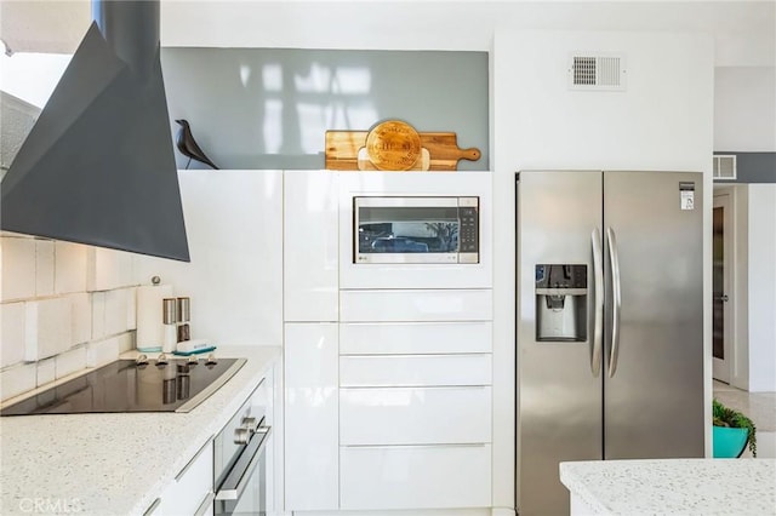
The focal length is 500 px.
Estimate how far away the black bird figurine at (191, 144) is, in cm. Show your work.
Edge pixels: (179, 119), (213, 169)
Actual size ~ 31.2 cm
Size in pixels = sqrt((213 - 179)**2 + (169 - 119)**2) = 60 px
Distance = focal length * actual size / size in pixels = 500 * 31.2 / 60 = 260.0 cm
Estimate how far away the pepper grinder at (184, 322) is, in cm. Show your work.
Edge pixels: (183, 296), (183, 341)
Actual size ~ 20.8 cm
Size in pixels = 341 - 296 = 45 px
Distance = focal length * actual size / size in pixels = 500 * 20.8 / 45 = 231.1 cm
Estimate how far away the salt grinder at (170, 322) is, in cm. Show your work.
Edge pixels: (169, 297), (169, 353)
Actual size ~ 24.9 cm
Size in pixels = 353 - 297 = 56 px
Distance = focal length * actual size / size in pixels = 500 * 24.9 / 56 = 222.3 cm
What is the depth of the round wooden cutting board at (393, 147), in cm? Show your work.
Edge pixels: (365, 144), (421, 144)
Actual size ~ 31.2 cm
Size in pixels = 421 - 365 = 56 px
Distance = focal length * actual size / size in pixels = 500 * 31.2 / 56 = 278.6 cm
